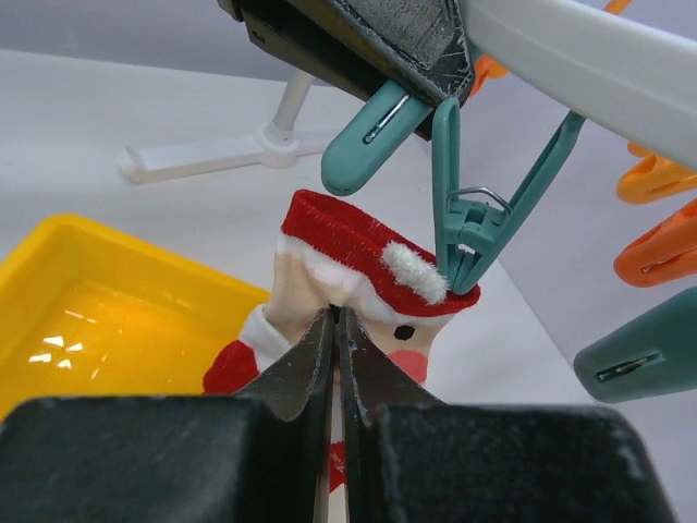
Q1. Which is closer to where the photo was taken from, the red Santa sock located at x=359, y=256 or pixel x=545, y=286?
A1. red Santa sock located at x=359, y=256

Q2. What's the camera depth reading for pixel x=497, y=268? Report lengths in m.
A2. 0.590

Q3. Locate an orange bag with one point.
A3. No orange bag visible

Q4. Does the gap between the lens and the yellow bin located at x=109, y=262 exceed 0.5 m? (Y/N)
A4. N

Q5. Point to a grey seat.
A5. Not in view

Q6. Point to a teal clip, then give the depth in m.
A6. x=457, y=218, 0.121 m

